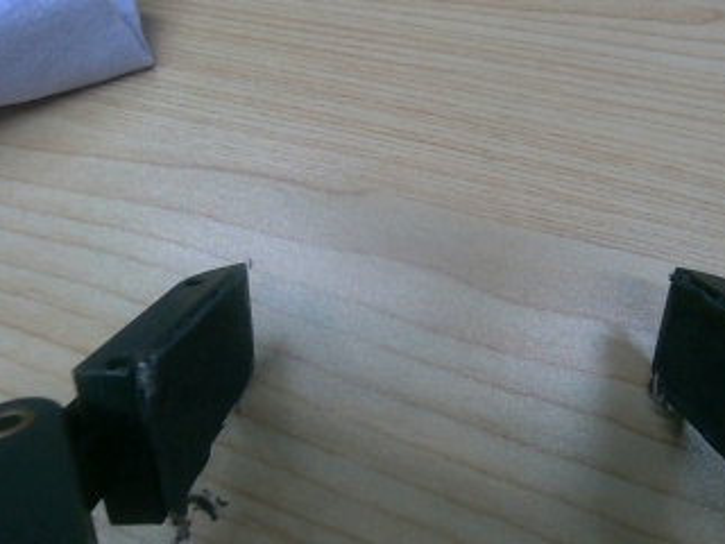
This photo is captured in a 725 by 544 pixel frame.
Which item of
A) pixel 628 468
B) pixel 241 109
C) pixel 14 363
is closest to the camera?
pixel 628 468

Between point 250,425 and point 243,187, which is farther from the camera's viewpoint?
point 243,187

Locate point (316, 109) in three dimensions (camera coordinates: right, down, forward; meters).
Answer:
(-0.012, -0.044, 0.135)

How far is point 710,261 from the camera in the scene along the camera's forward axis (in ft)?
0.34

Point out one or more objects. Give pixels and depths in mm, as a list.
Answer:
- lilac cloth [28, 44]: 129 mm

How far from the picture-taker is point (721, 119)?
0.12 metres

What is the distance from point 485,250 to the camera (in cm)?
11.1

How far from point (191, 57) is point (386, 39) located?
0.189 ft

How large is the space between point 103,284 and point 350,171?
0.06 m

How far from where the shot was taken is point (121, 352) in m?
0.06

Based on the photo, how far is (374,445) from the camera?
0.09 m

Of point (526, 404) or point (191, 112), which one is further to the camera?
point (191, 112)

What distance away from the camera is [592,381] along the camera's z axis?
95 mm

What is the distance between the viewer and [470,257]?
0.363 ft

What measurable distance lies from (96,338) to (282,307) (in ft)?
0.13

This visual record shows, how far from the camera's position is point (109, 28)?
13.7 cm

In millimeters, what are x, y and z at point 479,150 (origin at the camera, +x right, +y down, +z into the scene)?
(30, -31, 125)

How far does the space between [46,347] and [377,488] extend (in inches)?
2.97
